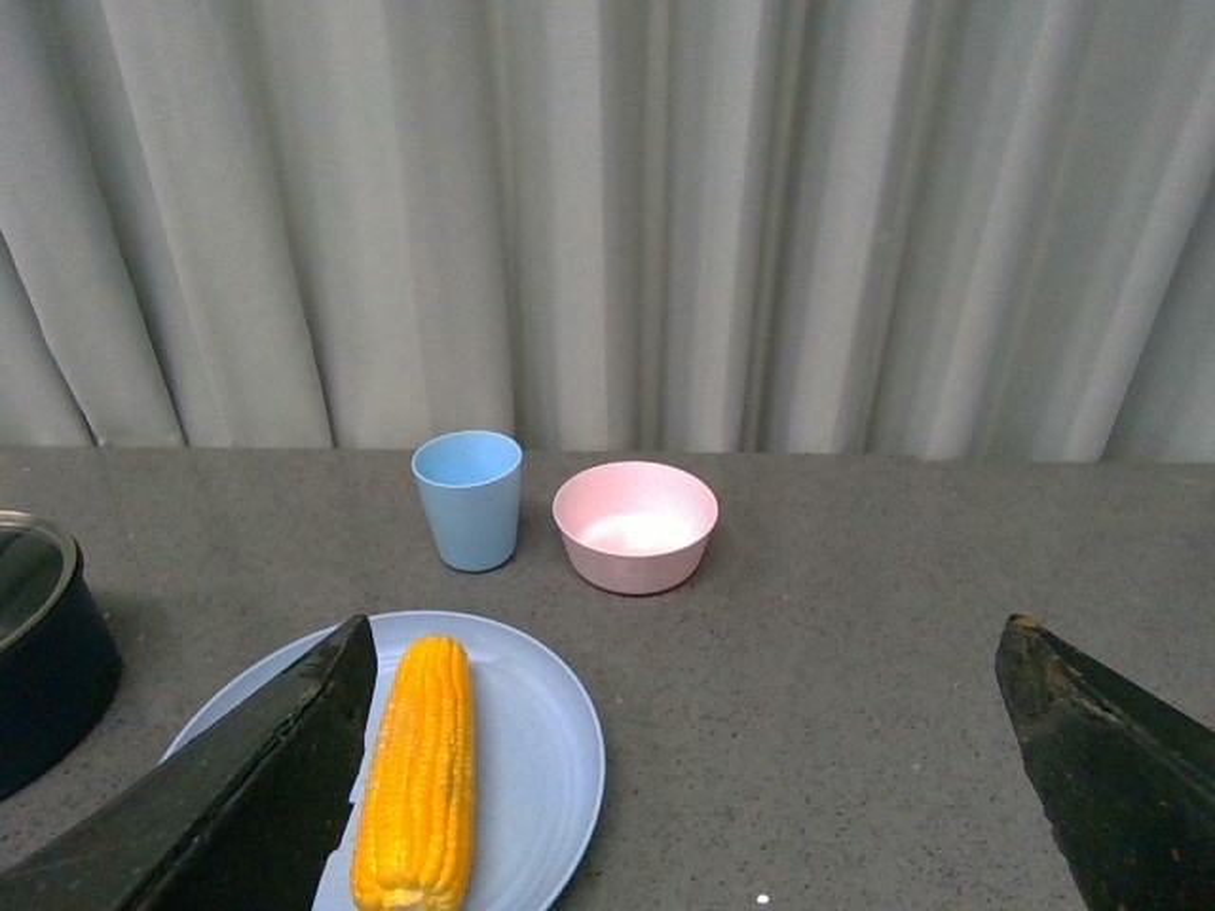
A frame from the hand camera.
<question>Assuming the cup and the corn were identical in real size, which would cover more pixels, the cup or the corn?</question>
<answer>the corn</answer>
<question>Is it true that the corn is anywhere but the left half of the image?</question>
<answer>no</answer>
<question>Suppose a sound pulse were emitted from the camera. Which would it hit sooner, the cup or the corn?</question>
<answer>the corn</answer>
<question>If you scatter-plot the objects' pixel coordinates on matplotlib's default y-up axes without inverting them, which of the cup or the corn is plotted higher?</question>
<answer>the corn</answer>
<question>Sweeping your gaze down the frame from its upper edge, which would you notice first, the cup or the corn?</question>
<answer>the cup</answer>
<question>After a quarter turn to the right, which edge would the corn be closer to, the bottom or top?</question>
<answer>top</answer>
